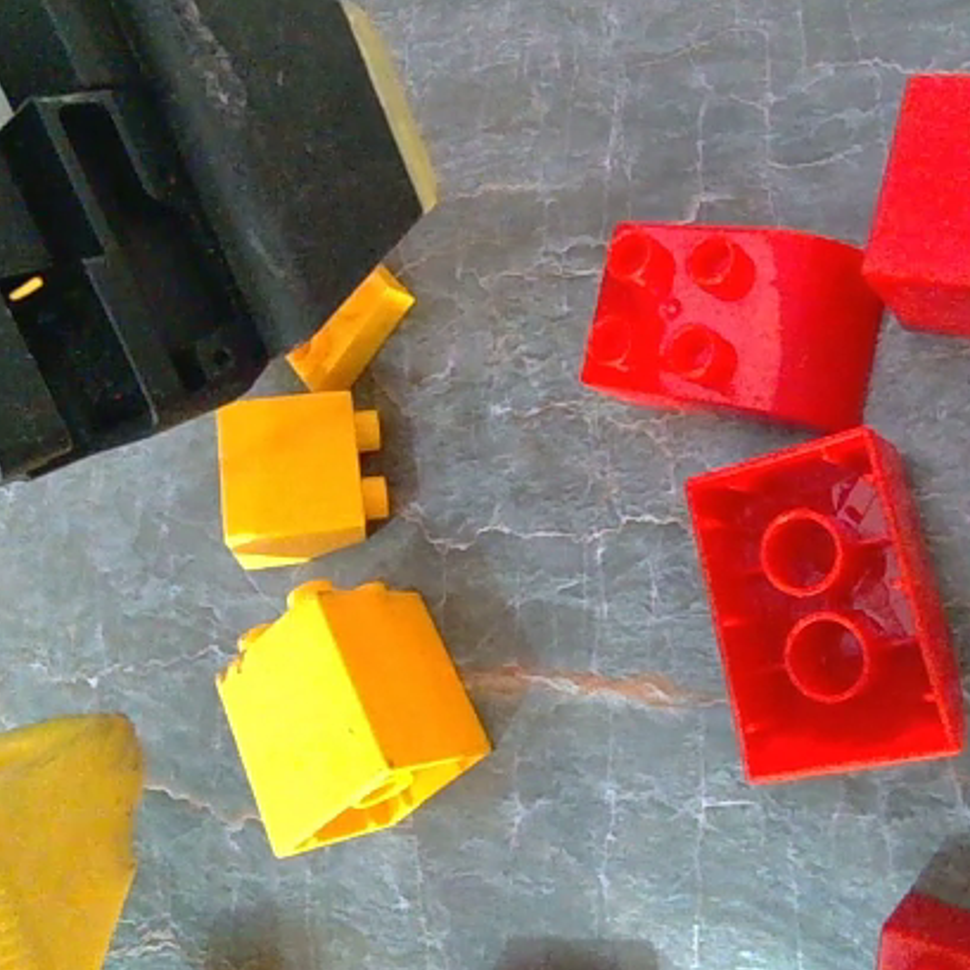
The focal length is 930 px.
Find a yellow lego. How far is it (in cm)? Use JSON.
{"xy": [352, 717], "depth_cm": 16.7}
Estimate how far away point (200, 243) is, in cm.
12.8
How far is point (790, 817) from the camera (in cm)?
15.7
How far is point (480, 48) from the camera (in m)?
0.226
